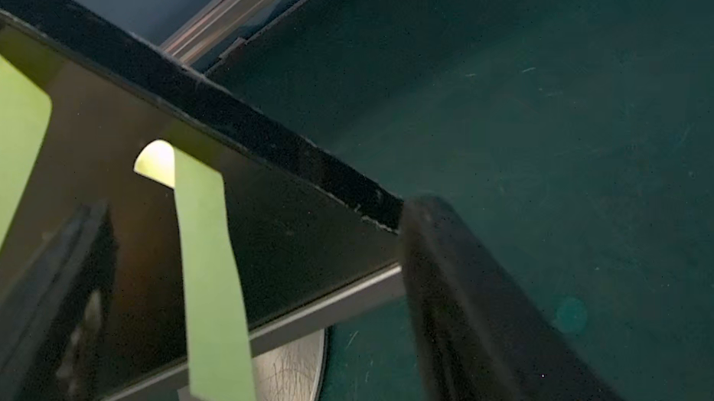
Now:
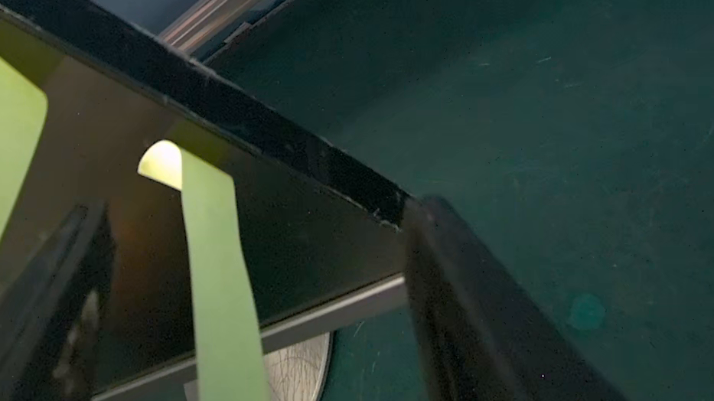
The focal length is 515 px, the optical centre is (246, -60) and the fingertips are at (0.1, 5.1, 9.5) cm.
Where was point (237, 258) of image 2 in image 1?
[227, 255]
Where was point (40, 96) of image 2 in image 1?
[45, 98]
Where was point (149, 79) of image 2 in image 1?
[145, 83]
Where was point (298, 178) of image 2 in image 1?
[286, 177]
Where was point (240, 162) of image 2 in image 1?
[230, 161]
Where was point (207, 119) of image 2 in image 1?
[198, 120]
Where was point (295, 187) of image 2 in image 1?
[284, 187]
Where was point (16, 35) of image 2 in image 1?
[24, 42]
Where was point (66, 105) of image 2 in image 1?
[68, 107]
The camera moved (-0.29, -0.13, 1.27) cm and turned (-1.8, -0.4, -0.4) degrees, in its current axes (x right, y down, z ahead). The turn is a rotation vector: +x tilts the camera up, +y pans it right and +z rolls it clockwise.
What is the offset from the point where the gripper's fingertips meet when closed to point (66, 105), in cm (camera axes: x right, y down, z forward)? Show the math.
Same point in image 1: (68, 107)
Lens distortion: small, but non-square pixels can throw off triangulation
Depth ~ 12.7 cm
Right of the camera ~ -4.5 cm
Down from the camera ~ 3.8 cm
From the fingertips = (right, down, depth) - fingertips = (-4.5, 3.8, 12.7) - (0.1, 5.1, 9.5) = (-4.6, -1.3, 3.2) cm
Between the fingers? no
